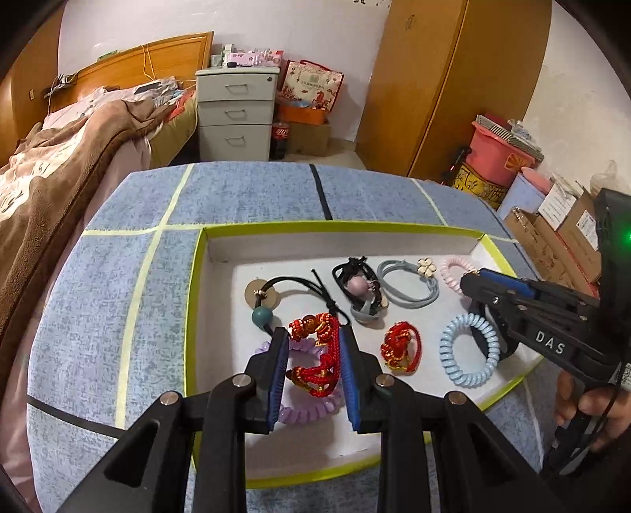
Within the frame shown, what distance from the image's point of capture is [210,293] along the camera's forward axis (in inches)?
5.97

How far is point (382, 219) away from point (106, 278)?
263mm

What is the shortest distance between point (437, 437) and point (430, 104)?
42.19 inches

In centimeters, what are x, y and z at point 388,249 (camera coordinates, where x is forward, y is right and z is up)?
(20.1, 6.6, 1.9)

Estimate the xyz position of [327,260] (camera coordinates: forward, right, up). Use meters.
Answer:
(0.190, 0.012, 0.009)

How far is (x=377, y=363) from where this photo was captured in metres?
0.088

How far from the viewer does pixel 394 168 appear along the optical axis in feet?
3.542

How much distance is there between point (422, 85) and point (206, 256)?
1.115 m

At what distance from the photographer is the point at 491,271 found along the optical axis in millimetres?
174

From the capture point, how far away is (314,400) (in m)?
0.120

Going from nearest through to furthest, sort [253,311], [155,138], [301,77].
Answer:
[253,311] < [155,138] < [301,77]

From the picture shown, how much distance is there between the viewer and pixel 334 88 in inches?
45.27

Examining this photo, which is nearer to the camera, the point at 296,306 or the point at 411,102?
the point at 296,306

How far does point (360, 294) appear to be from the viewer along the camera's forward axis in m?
0.162

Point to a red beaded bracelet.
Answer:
(318,354)

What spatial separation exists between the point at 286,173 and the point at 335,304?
0.181 metres

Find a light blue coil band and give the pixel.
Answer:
[467, 349]

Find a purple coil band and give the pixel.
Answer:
(307,410)

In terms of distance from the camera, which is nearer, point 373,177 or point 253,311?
point 253,311

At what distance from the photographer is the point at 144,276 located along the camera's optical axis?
151 millimetres
